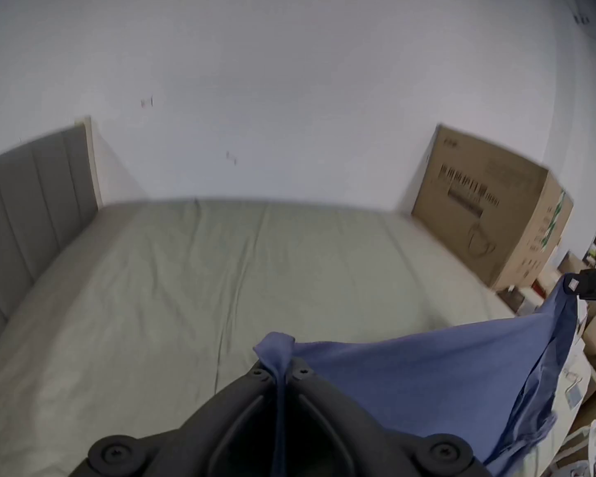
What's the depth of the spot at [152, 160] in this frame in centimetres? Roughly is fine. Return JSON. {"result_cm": 78}
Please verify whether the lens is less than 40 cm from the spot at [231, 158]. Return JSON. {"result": false}
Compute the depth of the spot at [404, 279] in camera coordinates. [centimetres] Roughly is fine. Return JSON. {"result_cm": 63}
